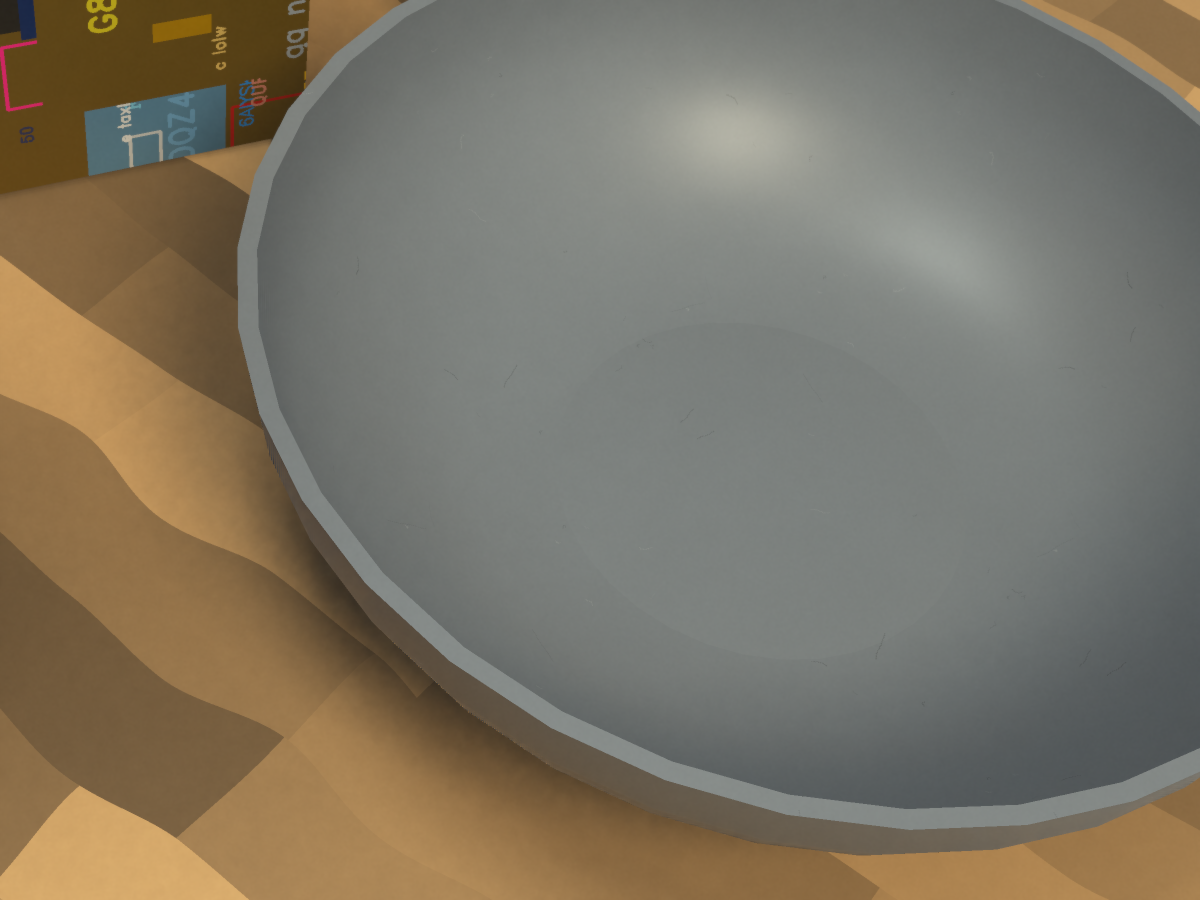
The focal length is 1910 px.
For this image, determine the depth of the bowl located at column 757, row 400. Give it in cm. 35.8
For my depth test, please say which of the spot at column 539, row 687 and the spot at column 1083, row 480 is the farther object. spot at column 1083, row 480
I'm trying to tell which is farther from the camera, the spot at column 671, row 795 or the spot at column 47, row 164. spot at column 47, row 164
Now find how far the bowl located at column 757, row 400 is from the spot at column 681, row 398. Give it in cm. 1.5
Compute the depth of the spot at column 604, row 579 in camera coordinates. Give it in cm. 32.7
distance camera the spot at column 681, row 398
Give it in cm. 35.5
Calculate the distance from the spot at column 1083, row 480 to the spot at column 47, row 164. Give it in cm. 20.3
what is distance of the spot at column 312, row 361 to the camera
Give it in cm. 31.5
